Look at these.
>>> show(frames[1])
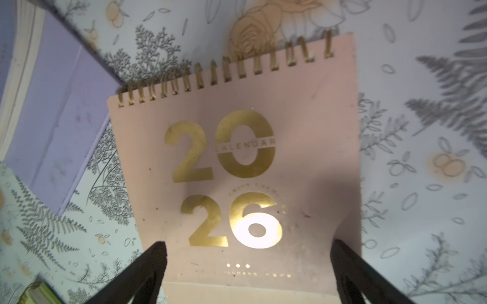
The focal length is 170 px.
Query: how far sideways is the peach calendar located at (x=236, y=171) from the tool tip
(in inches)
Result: Left: 0.2 inches
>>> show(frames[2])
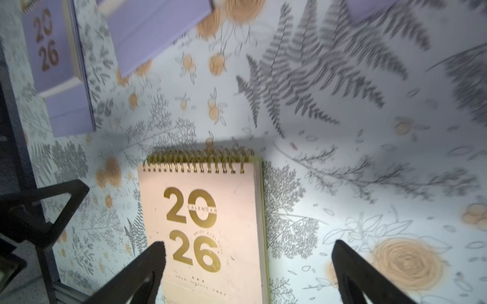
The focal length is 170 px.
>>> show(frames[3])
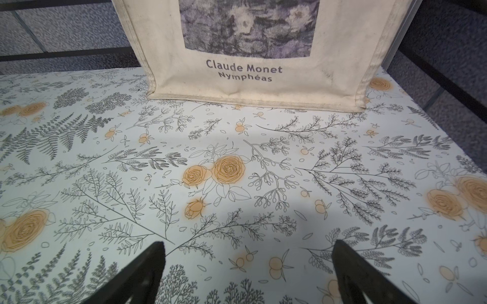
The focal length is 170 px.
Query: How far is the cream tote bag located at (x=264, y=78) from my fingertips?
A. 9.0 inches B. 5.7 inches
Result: A. 9.0 inches
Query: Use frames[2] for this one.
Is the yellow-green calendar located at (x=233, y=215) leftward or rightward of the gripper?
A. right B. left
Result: B. left
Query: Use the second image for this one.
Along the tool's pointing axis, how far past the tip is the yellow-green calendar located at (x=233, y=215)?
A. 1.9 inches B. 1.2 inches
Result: A. 1.9 inches
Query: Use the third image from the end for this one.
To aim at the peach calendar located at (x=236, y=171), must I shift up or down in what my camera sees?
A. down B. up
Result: B. up
